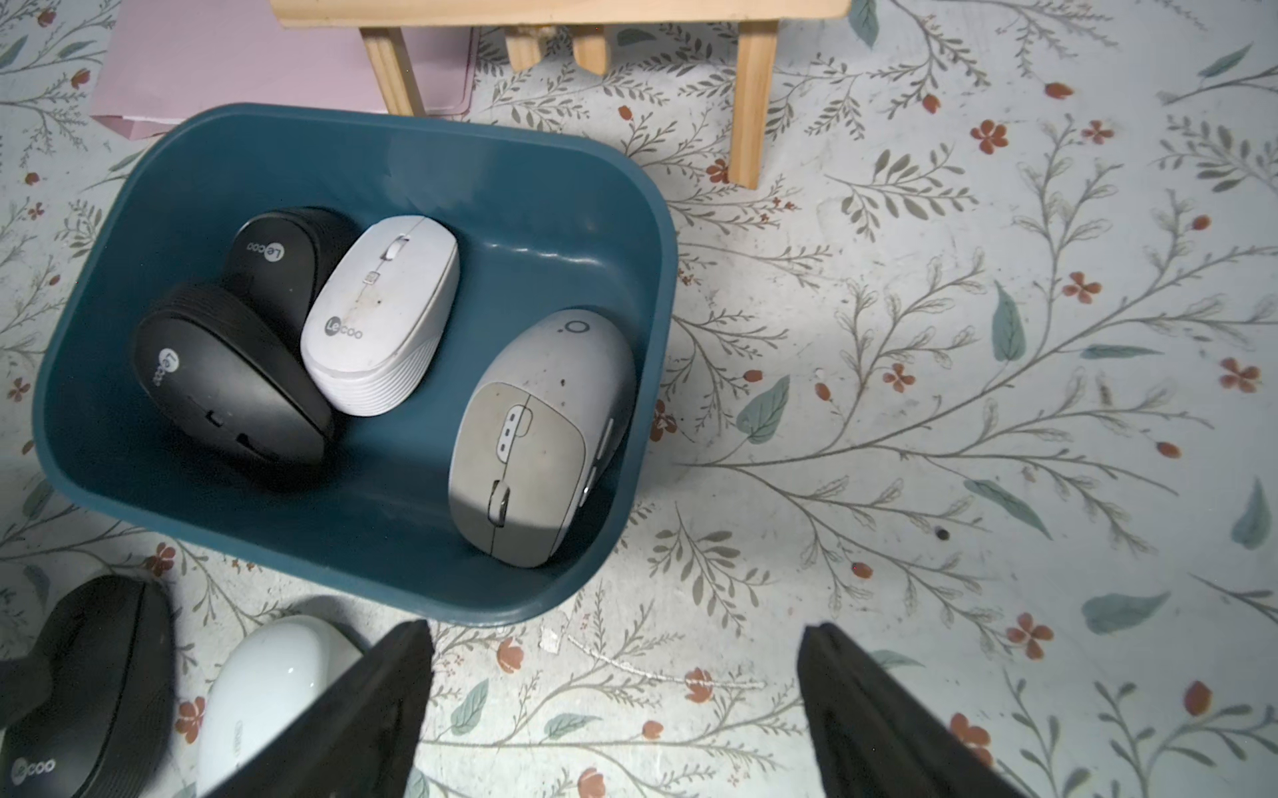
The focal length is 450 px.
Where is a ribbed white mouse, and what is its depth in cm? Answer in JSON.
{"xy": [381, 310], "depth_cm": 20.5}
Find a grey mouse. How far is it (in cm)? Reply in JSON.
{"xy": [534, 443], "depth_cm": 17.1}
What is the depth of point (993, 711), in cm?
17.0
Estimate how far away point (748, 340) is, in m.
0.213
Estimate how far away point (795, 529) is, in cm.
19.3
